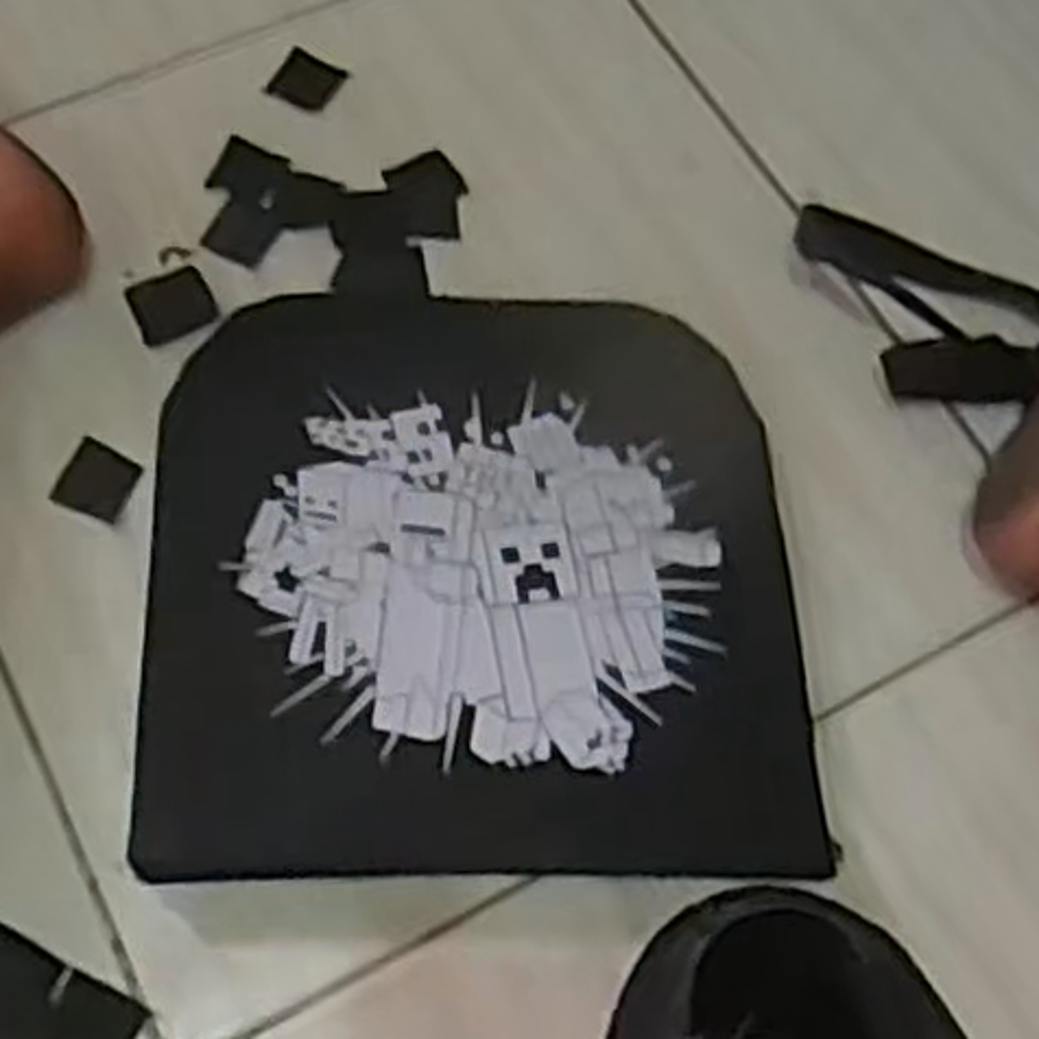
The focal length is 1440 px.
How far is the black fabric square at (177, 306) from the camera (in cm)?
62.9
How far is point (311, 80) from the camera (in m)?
0.688
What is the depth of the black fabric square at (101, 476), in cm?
59.2
